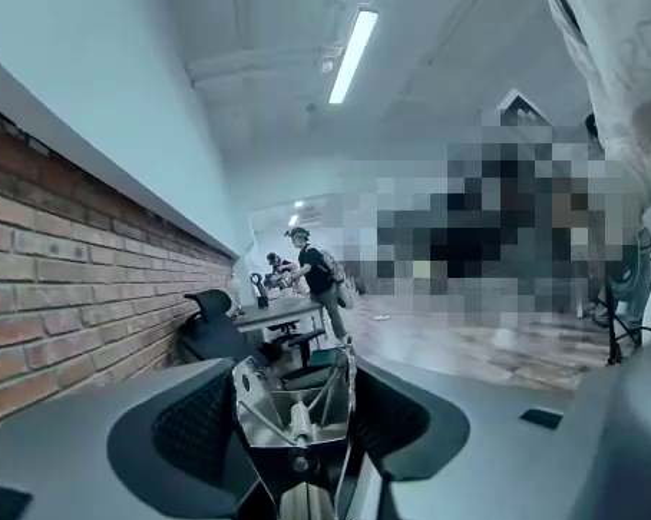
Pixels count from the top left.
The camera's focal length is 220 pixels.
**Question:** Can you tell how far pixel 283,132 is from the camera?
**Answer:** About 2.97 m

**Question:** Can you tell how far pixel 344,56 is from the camera?
**Answer:** About 1.61 m

**Question:** Can you tell how far pixel 366,135 is from the camera?
**Answer:** About 3.48 m

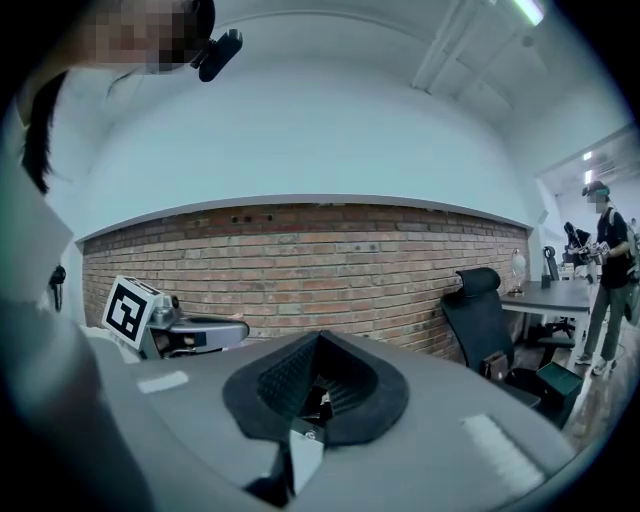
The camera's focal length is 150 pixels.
**Question:** Can you tell how far pixel 290,278 is from the camera?
**Answer:** About 0.73 m

**Question:** Can you tell how far pixel 428,295 is from the camera?
**Answer:** About 0.77 m

**Question:** Can you tell how far pixel 317,250 is from the camera?
**Answer:** About 0.75 m

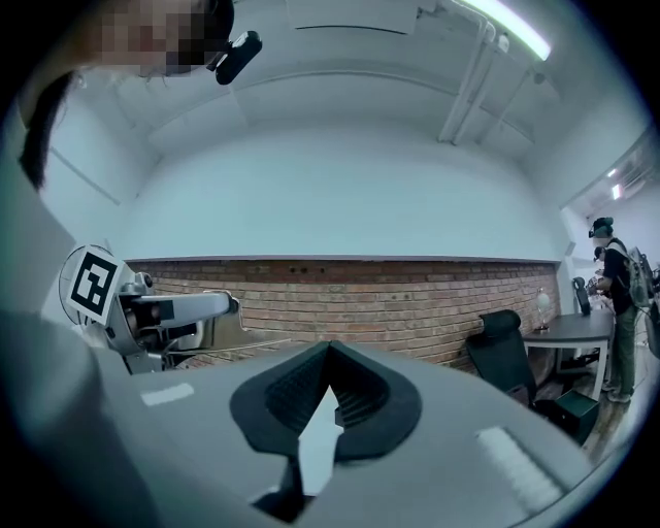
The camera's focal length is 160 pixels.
**Question:** Can you tell how far pixel 367,150 is from the camera?
**Answer:** About 1.16 m

**Question:** Can you tell how far pixel 292,249 is from the camera?
**Answer:** About 0.90 m

**Question:** Can you tell how far pixel 437,145 is from the camera?
**Answer:** About 1.20 m

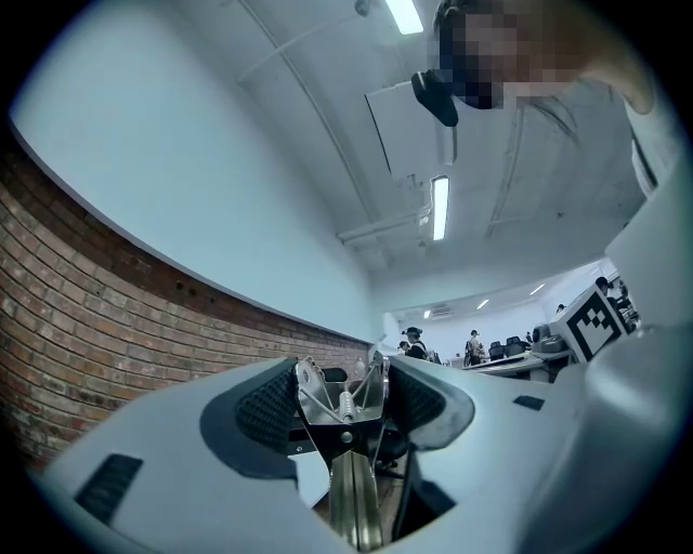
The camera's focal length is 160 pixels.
**Question:** Can you tell how far pixel 469,183 is from the camera?
**Answer:** About 2.02 m

**Question:** Can you tell how far pixel 357,316 is from the camera?
**Answer:** About 2.51 m

**Question:** Can you tell how far pixel 288,156 is from the camera?
**Answer:** About 1.49 m

